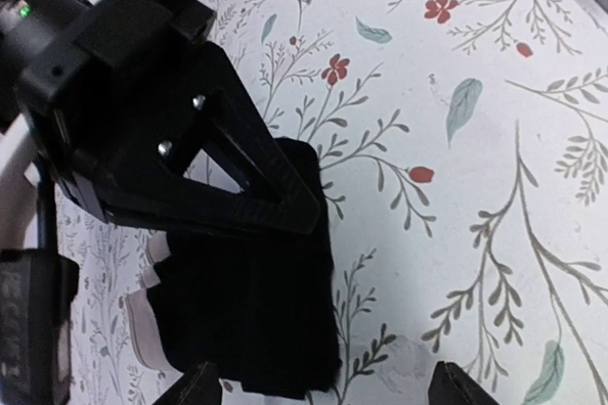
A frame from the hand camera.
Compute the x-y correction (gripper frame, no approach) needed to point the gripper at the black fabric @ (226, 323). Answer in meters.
0.051 meters to the left / 0.041 meters down
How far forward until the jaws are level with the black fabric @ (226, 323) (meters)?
0.064 meters
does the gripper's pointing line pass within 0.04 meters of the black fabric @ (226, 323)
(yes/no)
no
